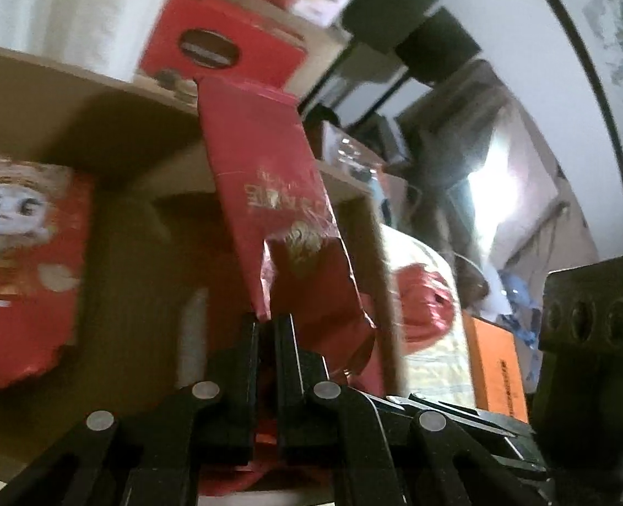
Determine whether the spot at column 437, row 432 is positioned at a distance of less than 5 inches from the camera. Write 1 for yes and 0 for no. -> 1
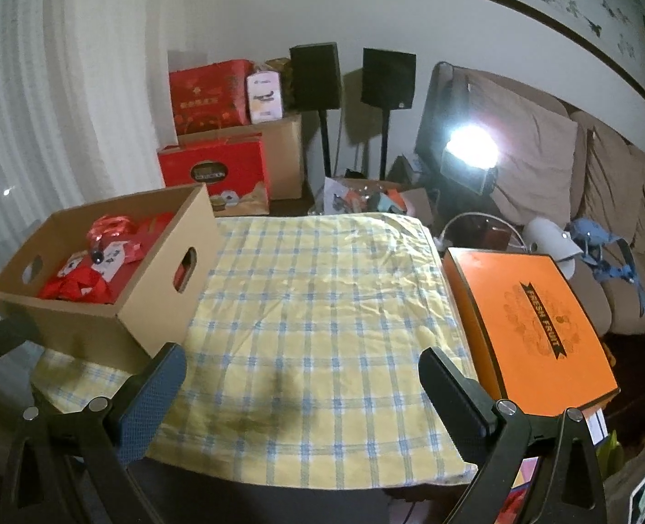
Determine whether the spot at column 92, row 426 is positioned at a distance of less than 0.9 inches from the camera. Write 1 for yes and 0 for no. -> 0
